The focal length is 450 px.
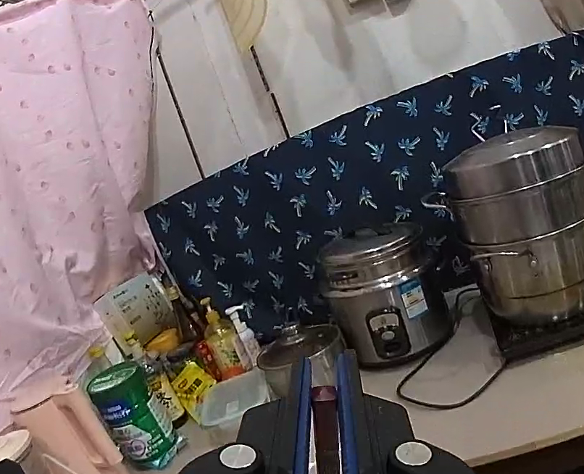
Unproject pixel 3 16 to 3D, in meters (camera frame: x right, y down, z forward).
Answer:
(-0.739, -0.563, 0.865)

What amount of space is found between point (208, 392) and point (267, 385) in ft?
0.52

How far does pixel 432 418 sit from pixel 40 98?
3.621ft

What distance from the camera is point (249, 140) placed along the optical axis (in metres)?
1.25

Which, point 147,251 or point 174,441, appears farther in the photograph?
point 147,251

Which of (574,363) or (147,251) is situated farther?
(147,251)

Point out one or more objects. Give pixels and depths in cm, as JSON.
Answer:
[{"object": "counter", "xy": [577, 387], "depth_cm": 55.6}]

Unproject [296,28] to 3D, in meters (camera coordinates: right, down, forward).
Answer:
(0.005, -0.576, 1.150)

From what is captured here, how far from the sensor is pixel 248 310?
1.31m

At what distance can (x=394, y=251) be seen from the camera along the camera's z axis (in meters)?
0.85

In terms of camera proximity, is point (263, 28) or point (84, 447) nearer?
point (84, 447)

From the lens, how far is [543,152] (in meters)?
0.62

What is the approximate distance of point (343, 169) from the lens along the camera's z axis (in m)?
1.08

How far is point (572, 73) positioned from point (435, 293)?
2.094 ft

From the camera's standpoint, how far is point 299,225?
1162 millimetres

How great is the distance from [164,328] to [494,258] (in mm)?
881

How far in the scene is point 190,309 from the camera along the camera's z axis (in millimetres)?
1192

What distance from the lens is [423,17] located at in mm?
1055
